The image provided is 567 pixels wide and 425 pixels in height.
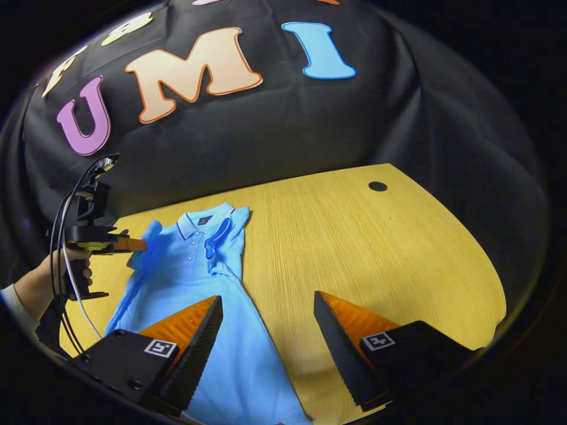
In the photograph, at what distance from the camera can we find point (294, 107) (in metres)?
0.457

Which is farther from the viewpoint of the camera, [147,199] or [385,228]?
[147,199]

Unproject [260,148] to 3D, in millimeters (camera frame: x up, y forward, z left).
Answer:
(213, 523, 63)

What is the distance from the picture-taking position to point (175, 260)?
1.175 ft

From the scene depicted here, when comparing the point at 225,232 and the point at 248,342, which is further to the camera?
the point at 225,232

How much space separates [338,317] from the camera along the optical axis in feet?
0.331

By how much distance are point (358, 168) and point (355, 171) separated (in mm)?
27

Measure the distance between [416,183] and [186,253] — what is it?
0.664 meters

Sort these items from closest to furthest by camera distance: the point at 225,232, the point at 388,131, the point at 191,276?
the point at 191,276, the point at 225,232, the point at 388,131

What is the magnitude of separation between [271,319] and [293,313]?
0.107 feet

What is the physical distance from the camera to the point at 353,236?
34.9 cm

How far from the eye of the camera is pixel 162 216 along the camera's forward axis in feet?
1.757

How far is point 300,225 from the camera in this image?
0.406m

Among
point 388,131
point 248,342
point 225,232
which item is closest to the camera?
point 248,342

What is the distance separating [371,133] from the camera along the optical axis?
21.27 inches

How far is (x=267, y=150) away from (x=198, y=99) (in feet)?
0.882

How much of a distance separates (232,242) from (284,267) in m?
0.130

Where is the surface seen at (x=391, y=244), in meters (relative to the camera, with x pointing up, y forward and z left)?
(-0.065, 0.314, -0.206)

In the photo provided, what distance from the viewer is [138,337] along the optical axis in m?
0.053

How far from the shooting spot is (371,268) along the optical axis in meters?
0.279

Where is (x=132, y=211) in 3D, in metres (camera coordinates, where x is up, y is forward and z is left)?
(0.012, 0.568, 0.585)

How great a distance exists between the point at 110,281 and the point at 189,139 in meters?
0.504

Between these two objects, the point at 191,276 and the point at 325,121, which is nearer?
the point at 191,276
